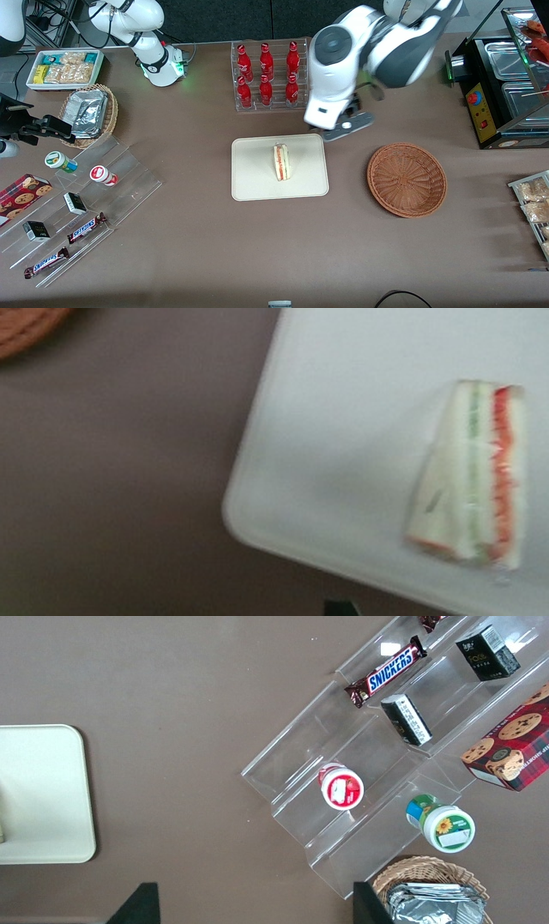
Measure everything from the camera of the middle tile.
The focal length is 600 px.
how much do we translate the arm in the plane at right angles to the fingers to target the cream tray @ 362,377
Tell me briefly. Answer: Jog 0.148 m to the right and 0.028 m up.
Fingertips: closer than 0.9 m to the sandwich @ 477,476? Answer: Yep
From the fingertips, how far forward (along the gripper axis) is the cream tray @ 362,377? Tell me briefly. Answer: About 0.326 m.
